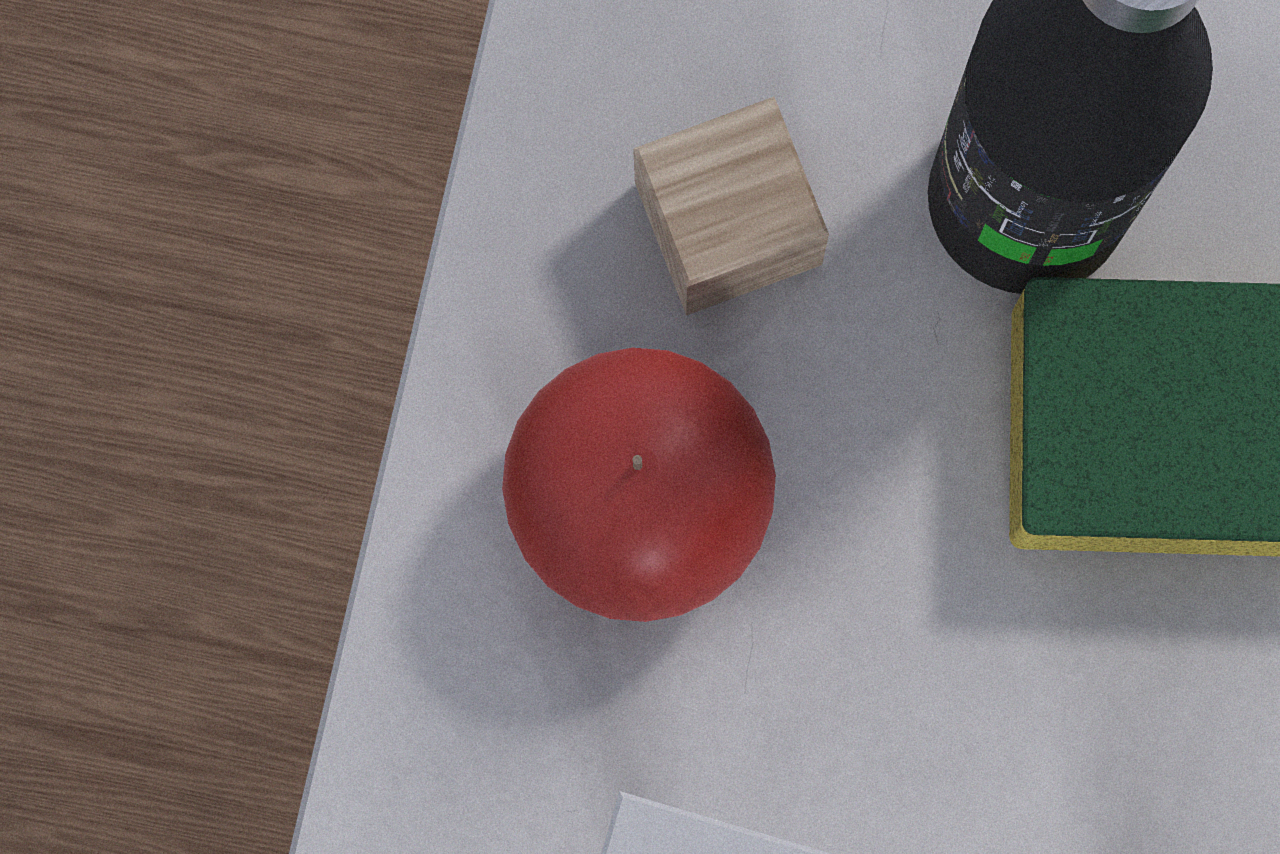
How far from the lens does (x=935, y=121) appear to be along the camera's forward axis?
0.896m

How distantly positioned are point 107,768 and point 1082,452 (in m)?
1.043

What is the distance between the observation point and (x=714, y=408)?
2.692ft

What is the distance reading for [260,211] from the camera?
1822 millimetres

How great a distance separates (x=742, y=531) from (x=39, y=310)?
1.070 metres

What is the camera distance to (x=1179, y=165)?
35.17 inches

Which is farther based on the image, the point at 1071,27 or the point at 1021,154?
the point at 1021,154

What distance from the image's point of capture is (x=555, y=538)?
817 millimetres

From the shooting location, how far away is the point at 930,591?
34.38 inches

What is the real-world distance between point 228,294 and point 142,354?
6.3cm

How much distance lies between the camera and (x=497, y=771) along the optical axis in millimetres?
866

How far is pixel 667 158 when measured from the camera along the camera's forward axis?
851 mm

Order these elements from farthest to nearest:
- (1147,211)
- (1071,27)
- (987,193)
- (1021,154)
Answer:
(1147,211) > (987,193) > (1021,154) > (1071,27)

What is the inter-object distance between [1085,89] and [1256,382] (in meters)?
0.156

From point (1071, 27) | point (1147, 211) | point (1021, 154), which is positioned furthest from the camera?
point (1147, 211)

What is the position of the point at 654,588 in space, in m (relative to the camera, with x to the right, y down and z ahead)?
(0.004, 0.044, 0.818)

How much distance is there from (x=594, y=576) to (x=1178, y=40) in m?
0.220

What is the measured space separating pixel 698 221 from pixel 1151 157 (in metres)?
0.150

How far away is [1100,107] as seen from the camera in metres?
0.724

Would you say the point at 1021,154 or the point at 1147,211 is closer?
the point at 1021,154

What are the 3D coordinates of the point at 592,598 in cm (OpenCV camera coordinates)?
(-1.3, 4.7, 82.5)

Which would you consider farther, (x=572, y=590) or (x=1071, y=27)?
(x=572, y=590)

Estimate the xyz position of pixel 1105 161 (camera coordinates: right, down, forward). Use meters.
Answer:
(0.115, -0.066, 0.744)
